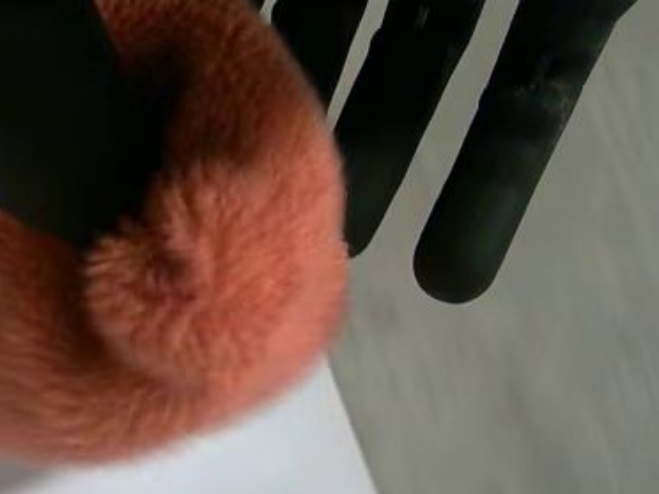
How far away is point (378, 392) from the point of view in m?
0.694

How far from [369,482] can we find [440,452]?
7.9 centimetres

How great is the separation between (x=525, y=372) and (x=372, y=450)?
0.533 feet

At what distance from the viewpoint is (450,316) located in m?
0.678

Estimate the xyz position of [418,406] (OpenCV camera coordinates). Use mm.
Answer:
(85, 154, 685)

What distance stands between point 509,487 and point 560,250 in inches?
8.85

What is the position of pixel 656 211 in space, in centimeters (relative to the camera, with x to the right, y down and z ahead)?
(27.6, -2.9, 63.6)

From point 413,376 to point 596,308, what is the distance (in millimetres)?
172

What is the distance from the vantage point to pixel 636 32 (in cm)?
63.6

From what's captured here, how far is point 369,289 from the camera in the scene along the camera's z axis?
0.695 metres

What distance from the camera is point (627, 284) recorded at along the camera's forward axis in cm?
64.2

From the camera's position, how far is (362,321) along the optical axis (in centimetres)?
69.7

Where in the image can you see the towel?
[192, 285]

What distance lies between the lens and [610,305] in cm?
64.5

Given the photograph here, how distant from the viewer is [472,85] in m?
0.670
